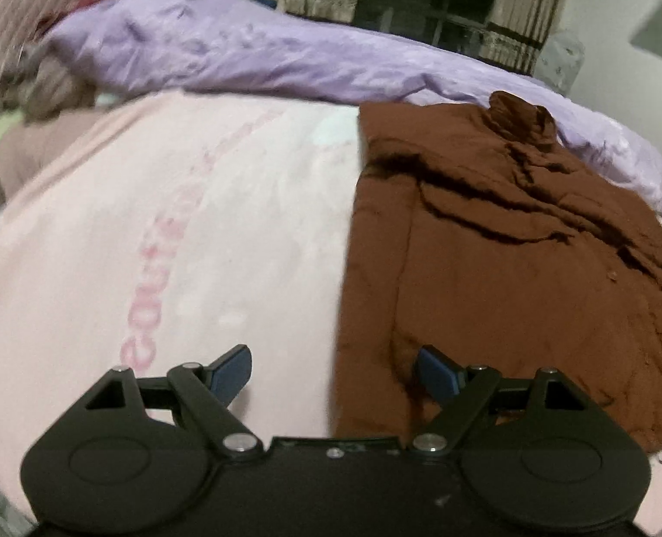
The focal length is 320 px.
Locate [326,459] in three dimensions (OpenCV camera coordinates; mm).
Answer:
(-1, 37, 55)

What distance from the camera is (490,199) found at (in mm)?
297

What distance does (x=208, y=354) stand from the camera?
0.176m

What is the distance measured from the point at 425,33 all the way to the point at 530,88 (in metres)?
3.146

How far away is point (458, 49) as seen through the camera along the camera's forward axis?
247.5cm

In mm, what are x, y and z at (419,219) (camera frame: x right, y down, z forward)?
(71, -39, 253)

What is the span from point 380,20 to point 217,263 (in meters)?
3.808

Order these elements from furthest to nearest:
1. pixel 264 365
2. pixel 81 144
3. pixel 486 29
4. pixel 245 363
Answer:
pixel 486 29
pixel 81 144
pixel 264 365
pixel 245 363

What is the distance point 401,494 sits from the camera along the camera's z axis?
45mm

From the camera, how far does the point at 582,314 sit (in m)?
0.204

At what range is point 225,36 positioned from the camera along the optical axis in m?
0.577

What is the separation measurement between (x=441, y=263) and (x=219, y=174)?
0.755 feet

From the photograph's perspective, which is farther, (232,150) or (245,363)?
(232,150)

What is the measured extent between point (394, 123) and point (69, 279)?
1.202ft

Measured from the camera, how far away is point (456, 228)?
0.253m

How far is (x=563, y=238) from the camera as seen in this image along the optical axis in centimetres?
27.9

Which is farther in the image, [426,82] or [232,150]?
[426,82]
